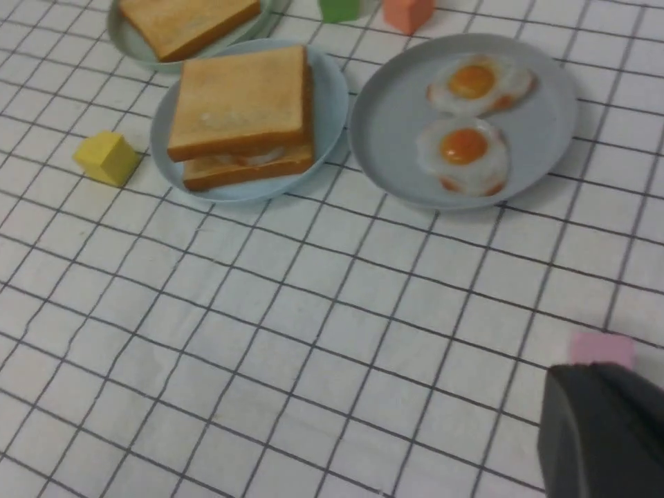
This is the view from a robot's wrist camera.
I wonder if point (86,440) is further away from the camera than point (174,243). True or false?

False

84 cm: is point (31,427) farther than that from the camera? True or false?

False

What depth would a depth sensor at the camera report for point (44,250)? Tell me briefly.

Approximately 57.5 cm.

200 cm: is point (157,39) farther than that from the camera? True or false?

False

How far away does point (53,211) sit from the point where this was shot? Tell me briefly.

About 59.5 cm.

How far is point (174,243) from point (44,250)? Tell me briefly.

It comes to 12.7 cm.

